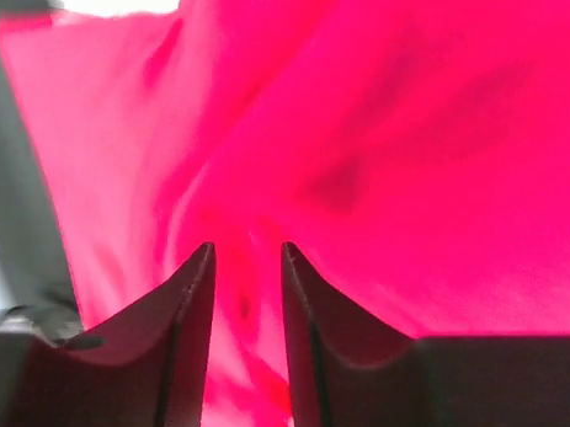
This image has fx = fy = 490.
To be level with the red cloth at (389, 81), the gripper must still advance 2.4 cm.
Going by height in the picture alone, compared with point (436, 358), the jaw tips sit higher.
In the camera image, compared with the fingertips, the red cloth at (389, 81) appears higher.
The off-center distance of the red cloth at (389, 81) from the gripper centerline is 3.8 cm to the right.
